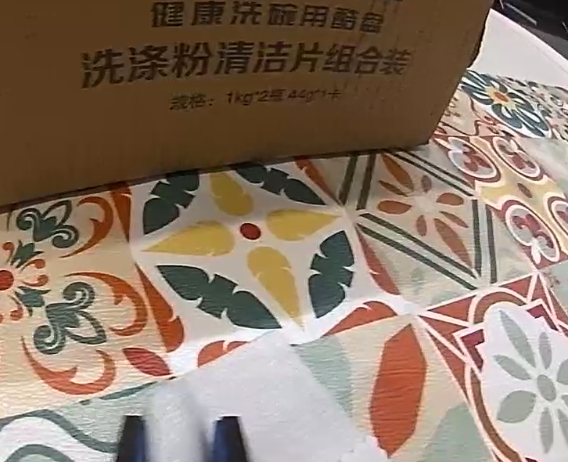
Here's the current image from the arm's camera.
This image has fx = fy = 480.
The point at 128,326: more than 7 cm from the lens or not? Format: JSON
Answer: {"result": true}
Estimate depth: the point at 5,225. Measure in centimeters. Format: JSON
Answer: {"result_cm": 15.5}
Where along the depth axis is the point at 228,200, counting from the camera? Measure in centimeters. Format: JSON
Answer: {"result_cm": 19.0}
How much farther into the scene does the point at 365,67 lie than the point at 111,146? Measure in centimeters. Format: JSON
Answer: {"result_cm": 2.7}
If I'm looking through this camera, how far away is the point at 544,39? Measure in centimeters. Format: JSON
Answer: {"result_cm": 272.8}
